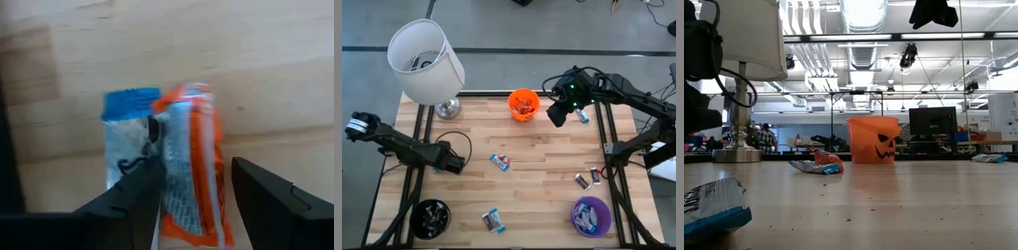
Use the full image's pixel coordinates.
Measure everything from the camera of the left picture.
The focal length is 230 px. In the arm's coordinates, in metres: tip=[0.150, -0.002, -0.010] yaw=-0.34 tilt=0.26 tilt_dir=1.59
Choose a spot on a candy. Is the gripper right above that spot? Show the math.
Candy: at (189, 163)
Where the gripper would land: (197, 166)
Offset right in the image ≈ -0.004 m
Offset up in the image ≈ 0.007 m
Image right, in the arm's axes = (cos(yaw), sin(yaw)) = (cos(-0.34), sin(-0.34)) = (0.943, -0.333)
Image up, in the arm's axes = (-sin(yaw), cos(yaw)) = (0.333, 0.943)
Move = offset right * image right + offset up * image up = -0.004 * (0.943, -0.333) + 0.007 * (0.333, 0.943) = (-0.001, 0.008) m
New position = tip + move = (0.150, -0.002) + (-0.001, 0.008) = (0.149, 0.006) m
Length of the move = sqrt((-0.001)^2 + 0.008^2) = 0.008 m
Lined up (within 0.02 m)? 0.008 < 0.02, so yes
